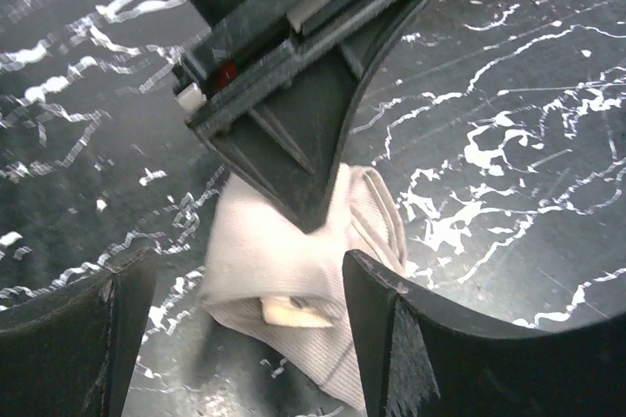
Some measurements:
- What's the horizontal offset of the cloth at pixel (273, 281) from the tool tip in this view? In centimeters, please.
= right: 1.0
